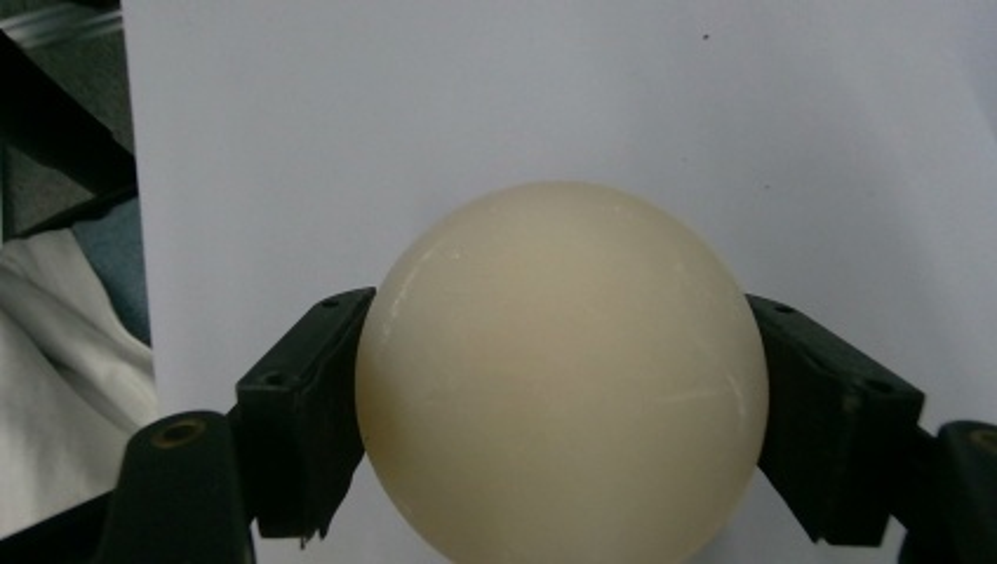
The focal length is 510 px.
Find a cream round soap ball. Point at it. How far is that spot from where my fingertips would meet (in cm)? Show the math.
Where the fingertips would meet: pixel (538, 311), depth ≈ 11.2 cm
Cream round soap ball: pixel (563, 381), depth ≈ 7.3 cm
Forward = object depth − fingertip depth = 7.3 − 11.2 = -3.9 cm
Right of the fingertips ≈ 0.1 cm
Down from the fingertips ≈ 0.8 cm
Straight-line distance = √(forward² + right² + down²) = √((-3.9)² + 0.1² + 0.8²) = 4.0 cm
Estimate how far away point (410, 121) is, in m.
0.15
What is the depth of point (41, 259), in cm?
28.3
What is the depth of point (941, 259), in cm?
12.1
